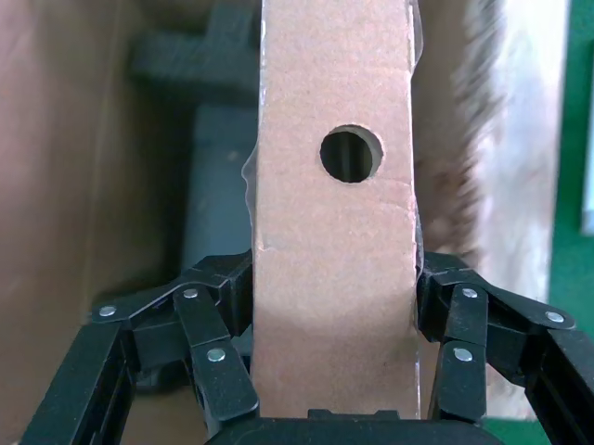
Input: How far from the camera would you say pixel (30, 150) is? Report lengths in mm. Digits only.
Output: 303
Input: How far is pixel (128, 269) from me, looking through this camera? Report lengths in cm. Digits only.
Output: 43.2
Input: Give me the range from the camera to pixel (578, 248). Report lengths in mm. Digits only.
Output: 988
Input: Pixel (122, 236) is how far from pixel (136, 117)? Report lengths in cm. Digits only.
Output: 12.6
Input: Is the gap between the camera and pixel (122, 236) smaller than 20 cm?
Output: No.
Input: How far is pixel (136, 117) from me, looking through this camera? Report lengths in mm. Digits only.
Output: 428
